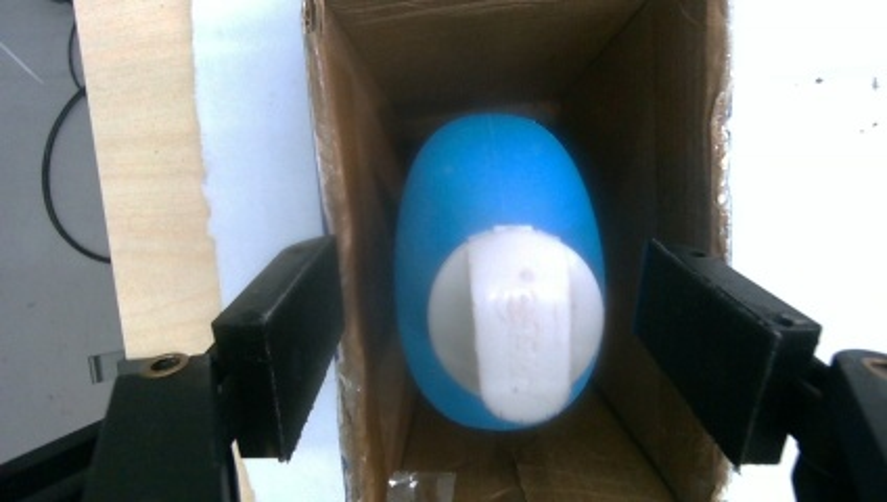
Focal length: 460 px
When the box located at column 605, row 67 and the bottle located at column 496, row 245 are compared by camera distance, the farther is the box.
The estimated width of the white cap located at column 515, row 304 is 3.1 centimetres.
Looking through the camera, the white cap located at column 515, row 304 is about 7.5 centimetres away.
